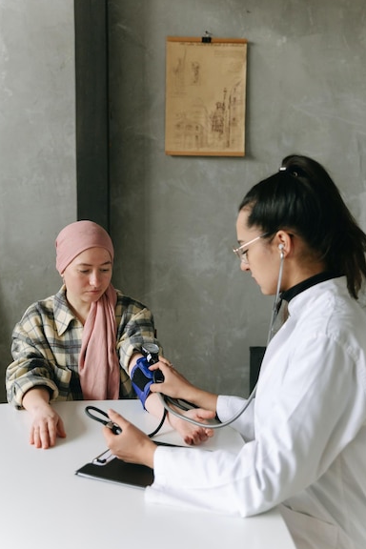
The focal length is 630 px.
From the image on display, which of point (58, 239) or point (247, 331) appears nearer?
point (58, 239)

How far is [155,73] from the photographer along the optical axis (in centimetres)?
321

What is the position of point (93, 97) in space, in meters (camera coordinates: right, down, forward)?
(-0.42, -0.84, 3.01)

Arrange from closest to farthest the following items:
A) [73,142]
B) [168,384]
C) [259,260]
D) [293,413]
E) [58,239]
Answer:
[293,413] < [259,260] < [168,384] < [58,239] < [73,142]

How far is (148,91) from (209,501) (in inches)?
98.6

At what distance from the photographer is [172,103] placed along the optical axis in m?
3.22

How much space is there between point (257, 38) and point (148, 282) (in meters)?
1.37

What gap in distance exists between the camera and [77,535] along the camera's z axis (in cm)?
104

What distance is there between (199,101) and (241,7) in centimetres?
51

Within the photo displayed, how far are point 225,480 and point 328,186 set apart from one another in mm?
620

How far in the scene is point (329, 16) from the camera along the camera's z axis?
321 cm

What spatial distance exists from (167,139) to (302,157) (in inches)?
78.1

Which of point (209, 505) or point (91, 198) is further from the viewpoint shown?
point (91, 198)

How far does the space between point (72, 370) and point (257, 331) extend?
1645 millimetres

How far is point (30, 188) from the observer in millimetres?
2723

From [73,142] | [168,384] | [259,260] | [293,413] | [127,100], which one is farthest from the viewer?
[127,100]

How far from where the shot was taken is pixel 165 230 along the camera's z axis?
3.32 m

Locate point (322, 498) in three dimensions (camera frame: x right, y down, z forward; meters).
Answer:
(0.26, 0.42, 1.19)

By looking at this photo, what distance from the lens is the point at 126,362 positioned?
1947 mm

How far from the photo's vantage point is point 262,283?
1339mm

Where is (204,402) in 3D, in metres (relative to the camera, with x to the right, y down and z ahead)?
(0.06, 0.34, 1.67)

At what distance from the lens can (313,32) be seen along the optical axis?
10.6 feet
